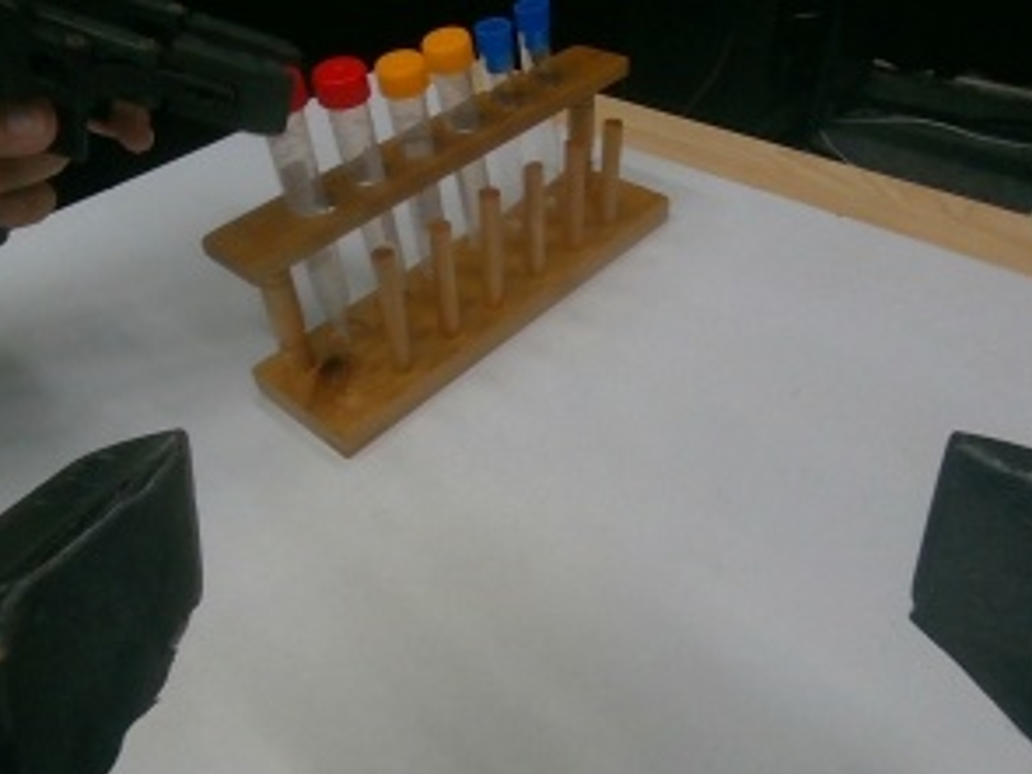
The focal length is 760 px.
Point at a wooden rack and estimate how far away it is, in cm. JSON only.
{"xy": [439, 313], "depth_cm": 34.4}
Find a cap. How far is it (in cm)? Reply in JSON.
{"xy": [341, 85], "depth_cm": 28.1}
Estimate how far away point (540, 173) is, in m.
0.343
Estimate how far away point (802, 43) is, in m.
1.527
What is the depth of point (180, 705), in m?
0.250
